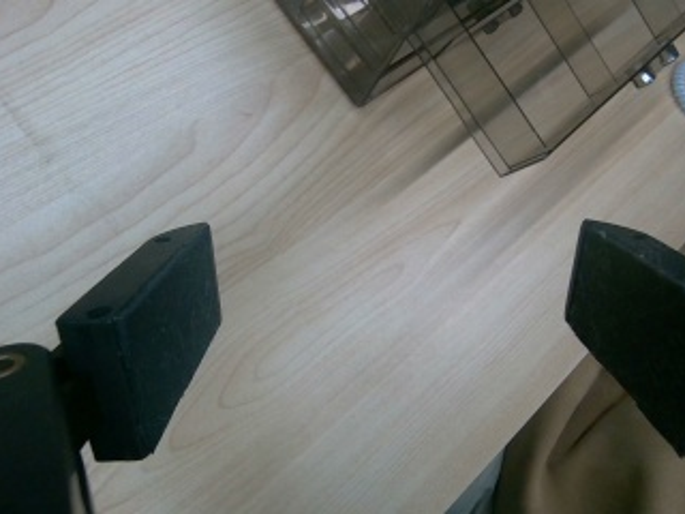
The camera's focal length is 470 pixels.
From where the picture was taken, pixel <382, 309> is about 26.9 cm away.
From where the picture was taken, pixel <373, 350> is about 26.4 cm away.
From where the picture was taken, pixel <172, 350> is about 8.6 cm away.
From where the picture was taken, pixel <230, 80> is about 26.4 cm away.
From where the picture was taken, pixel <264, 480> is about 23.8 cm away.
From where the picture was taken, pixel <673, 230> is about 34.1 cm away.
